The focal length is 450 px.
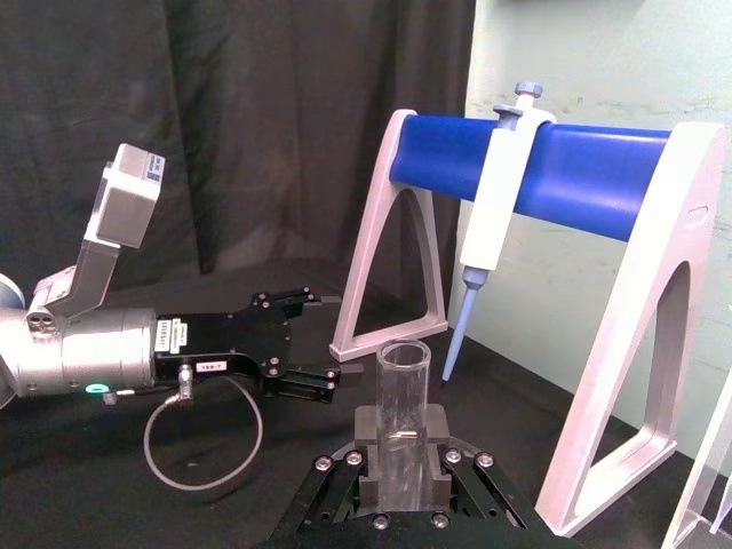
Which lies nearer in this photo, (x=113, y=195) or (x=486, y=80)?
(x=113, y=195)

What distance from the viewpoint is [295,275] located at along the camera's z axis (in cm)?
76.1

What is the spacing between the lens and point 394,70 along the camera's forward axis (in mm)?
781

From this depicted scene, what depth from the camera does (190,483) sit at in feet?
1.145

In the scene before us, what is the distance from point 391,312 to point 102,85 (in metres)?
0.488

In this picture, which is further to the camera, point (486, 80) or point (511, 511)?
point (486, 80)

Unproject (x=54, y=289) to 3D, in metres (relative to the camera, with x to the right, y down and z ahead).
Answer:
(-0.190, 0.009, 0.272)

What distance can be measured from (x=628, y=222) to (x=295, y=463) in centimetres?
30.7

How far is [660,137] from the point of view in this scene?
0.879ft

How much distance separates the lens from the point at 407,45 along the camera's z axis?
76.4 centimetres

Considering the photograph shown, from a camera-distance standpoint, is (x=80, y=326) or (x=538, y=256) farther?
(x=538, y=256)

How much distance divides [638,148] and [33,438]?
51.8 centimetres

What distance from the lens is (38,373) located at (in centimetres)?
28.1

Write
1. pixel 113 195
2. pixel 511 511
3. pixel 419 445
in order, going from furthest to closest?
pixel 113 195
pixel 419 445
pixel 511 511

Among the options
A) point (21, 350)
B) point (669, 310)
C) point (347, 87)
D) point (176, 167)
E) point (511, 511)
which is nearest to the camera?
point (511, 511)

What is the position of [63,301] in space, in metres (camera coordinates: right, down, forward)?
(-0.182, 0.016, 0.269)

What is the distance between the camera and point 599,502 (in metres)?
0.331

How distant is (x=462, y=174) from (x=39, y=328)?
331mm

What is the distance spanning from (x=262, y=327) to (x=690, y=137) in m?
0.303

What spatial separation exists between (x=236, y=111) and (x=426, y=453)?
0.674 m

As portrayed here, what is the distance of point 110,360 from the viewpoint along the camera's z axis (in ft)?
0.972

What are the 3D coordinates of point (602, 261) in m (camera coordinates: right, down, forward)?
(0.380, -0.023, 0.718)

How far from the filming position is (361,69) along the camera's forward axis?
764mm
